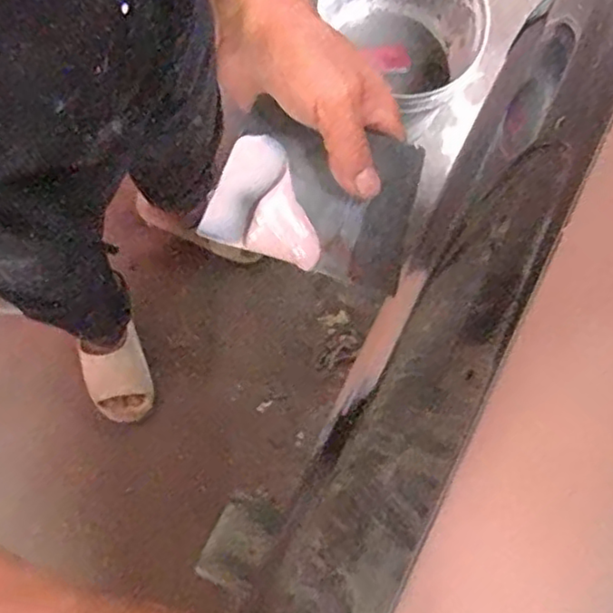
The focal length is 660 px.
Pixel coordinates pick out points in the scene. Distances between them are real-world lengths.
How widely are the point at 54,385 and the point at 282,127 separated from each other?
1.149 meters

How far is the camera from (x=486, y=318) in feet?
1.288

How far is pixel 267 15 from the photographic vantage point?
345 mm

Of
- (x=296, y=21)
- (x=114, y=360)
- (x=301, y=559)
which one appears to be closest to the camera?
(x=296, y=21)

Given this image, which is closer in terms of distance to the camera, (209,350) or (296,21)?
(296,21)

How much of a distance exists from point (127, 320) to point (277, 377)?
1.047ft

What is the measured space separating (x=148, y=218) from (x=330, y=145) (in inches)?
41.48

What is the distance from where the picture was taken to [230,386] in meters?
1.356

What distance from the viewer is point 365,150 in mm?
369

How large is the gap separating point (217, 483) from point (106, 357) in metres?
0.335

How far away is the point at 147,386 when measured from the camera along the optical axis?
1276 millimetres

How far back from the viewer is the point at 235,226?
384 mm

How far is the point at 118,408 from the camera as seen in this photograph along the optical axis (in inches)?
50.54

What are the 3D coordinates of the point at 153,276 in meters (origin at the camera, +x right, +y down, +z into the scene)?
(-0.322, -0.064, 1.380)

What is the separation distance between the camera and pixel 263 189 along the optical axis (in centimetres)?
38.0

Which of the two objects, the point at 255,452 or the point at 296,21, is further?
the point at 255,452

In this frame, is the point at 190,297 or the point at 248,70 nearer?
the point at 248,70

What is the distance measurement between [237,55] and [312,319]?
101.4 centimetres

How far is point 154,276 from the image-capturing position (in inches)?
54.33

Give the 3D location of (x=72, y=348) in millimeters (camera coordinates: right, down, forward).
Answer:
(-506, 91, 1421)

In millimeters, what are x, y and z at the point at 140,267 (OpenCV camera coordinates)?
(-350, -81, 1377)

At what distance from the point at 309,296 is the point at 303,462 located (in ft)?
1.109

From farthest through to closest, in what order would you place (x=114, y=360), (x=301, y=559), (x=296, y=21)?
(x=114, y=360)
(x=301, y=559)
(x=296, y=21)
